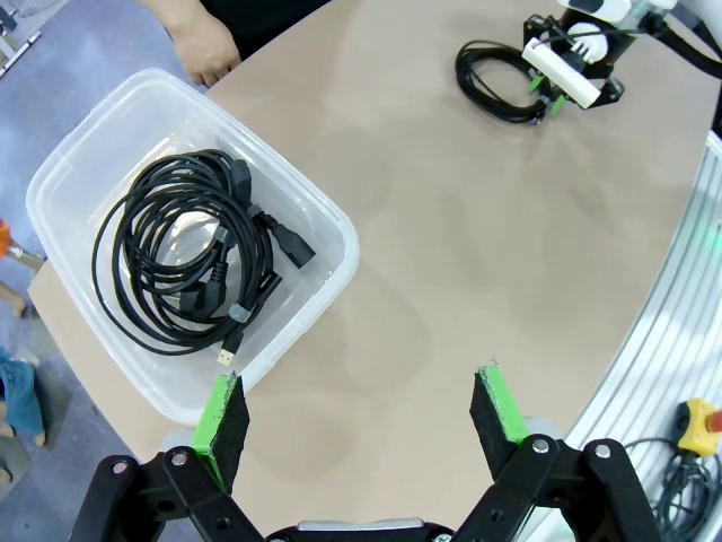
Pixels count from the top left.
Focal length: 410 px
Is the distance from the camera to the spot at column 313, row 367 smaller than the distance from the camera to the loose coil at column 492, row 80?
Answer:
yes
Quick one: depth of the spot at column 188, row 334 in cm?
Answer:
Looks like 36.6 cm.
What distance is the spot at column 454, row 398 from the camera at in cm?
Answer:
Roughly 38.3 cm from the viewpoint.
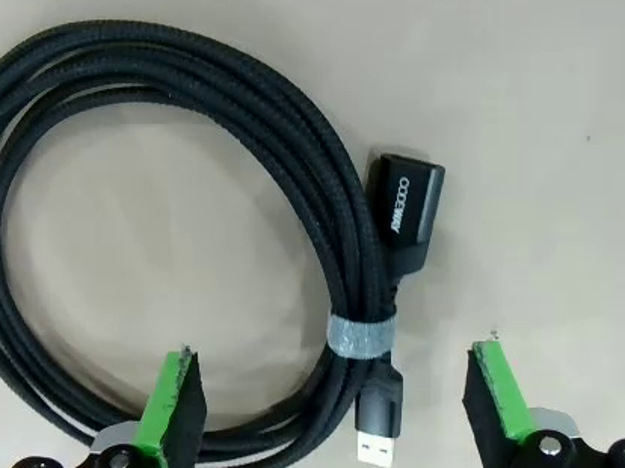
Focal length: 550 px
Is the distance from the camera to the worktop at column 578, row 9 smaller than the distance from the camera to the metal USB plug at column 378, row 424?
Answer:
yes
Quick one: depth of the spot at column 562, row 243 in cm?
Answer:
Looks like 16.2 cm.
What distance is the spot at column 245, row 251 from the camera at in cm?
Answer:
Roughly 16.4 cm from the viewpoint.
